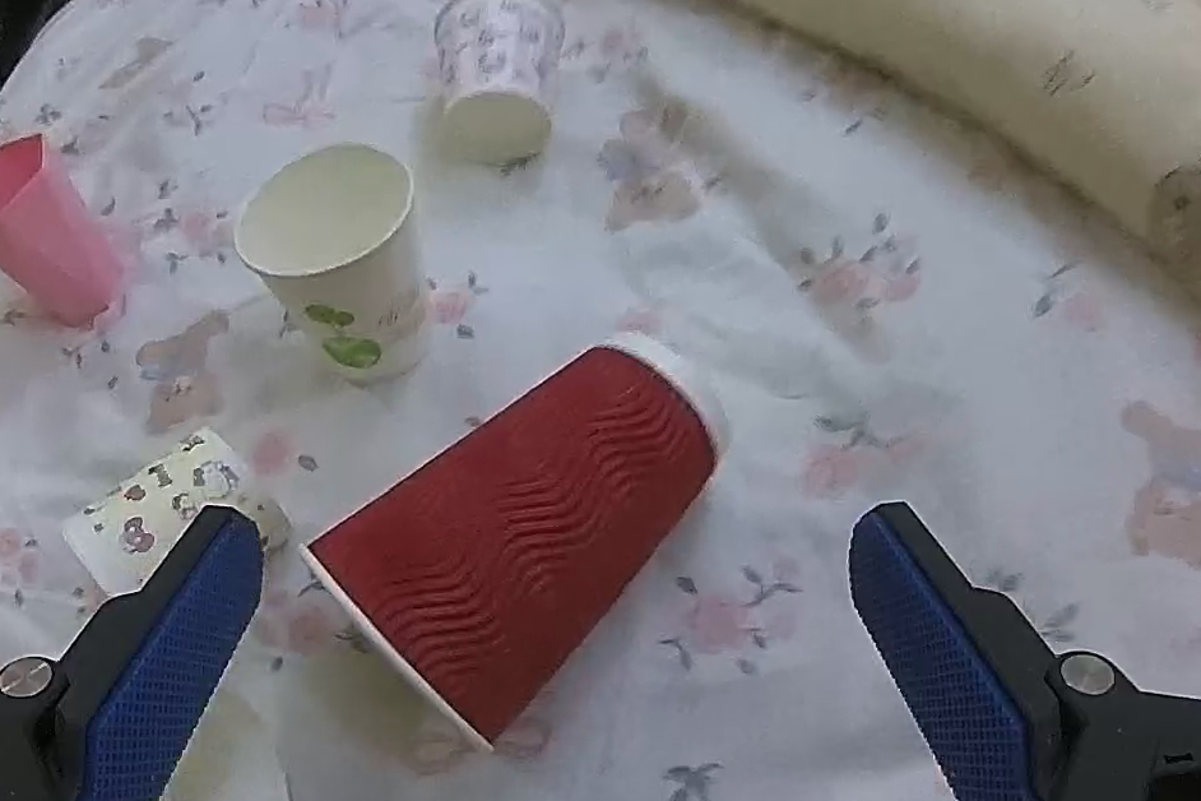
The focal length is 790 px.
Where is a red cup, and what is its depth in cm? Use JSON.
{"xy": [491, 563], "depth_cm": 20.1}
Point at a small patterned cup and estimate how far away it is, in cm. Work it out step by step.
Position in the image: (497, 38)
Edges: (441, 77), (555, 77)
Span in pixels = 555 - 441 = 114 px
Actual span ≈ 5.4 cm
Depth = focal length · actual span / span in pixels = 790 · 5.4 / 114 = 37.4 cm
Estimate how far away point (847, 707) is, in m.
0.216
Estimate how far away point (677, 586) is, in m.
0.253
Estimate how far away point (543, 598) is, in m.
0.204
